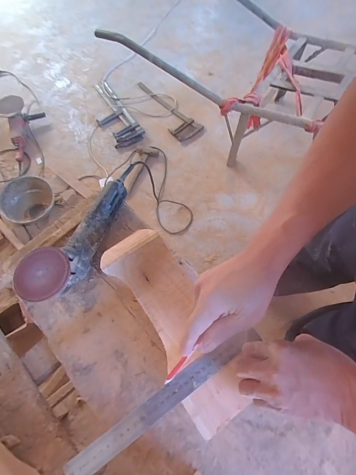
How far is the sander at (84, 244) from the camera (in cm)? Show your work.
Edges: (13, 274), (133, 167)
Physical span ≈ 33.0 cm
Span in the image = √((133 - 13)² + (274 - 167)²) = 161 px
Focal length ≈ 260 px
Distance from the camera = focal length × physical span / span in the image = 260 × 33.0 / 161 = 53.3 cm
